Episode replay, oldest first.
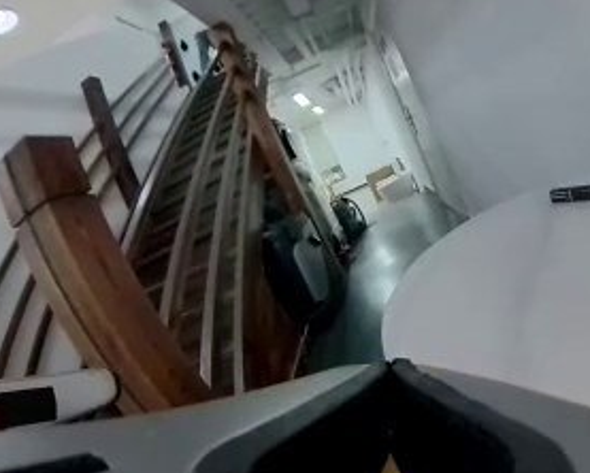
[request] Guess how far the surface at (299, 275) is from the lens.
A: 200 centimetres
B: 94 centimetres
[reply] A: 200 centimetres
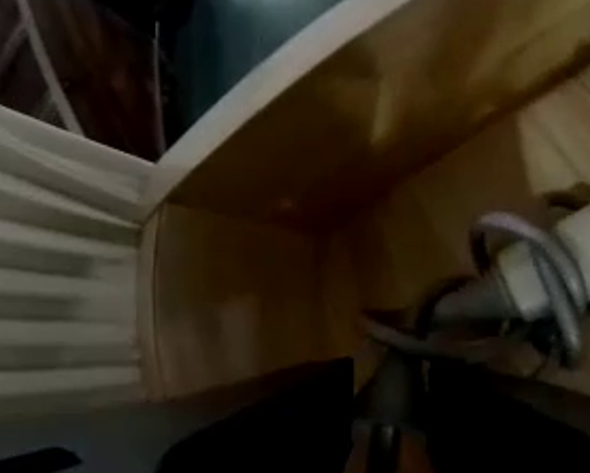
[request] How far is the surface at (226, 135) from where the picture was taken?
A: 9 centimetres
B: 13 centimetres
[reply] A: 9 centimetres
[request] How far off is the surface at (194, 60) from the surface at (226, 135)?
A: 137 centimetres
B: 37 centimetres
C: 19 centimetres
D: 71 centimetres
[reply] A: 137 centimetres
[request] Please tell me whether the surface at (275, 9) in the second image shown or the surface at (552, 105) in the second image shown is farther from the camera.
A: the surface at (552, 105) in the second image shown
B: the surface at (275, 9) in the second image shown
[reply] B: the surface at (275, 9) in the second image shown
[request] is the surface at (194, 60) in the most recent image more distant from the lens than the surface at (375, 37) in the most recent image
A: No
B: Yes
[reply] B: Yes
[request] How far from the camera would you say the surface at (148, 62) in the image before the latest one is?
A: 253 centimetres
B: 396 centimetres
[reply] B: 396 centimetres
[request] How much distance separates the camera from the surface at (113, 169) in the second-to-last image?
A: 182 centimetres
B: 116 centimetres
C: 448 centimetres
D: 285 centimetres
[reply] D: 285 centimetres
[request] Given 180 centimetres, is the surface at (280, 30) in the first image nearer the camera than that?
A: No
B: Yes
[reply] A: No
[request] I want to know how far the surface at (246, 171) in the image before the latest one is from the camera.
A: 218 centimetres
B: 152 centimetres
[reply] A: 218 centimetres
